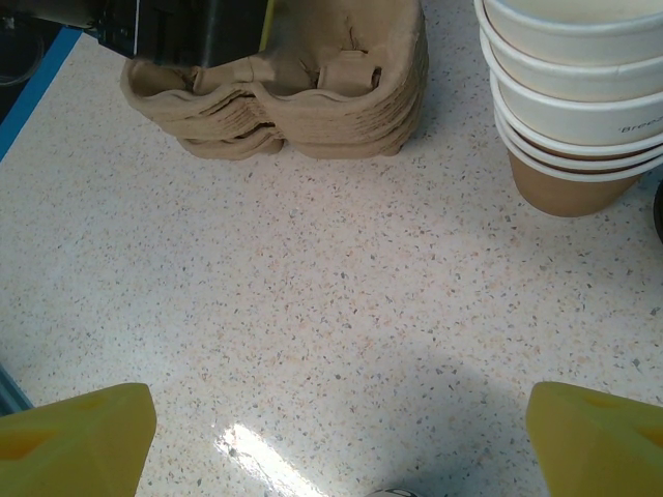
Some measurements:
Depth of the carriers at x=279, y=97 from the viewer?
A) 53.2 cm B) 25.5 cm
B)
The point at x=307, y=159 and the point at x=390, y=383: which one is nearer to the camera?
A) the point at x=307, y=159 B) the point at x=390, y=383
B)
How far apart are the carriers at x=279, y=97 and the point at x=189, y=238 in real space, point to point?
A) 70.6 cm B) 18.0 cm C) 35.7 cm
B)
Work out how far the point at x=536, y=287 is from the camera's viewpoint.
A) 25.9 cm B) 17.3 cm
A)
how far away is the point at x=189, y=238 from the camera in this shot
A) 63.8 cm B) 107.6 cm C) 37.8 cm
C)
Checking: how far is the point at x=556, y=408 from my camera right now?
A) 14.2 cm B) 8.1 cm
B)
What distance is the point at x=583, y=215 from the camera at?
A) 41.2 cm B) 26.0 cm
B)
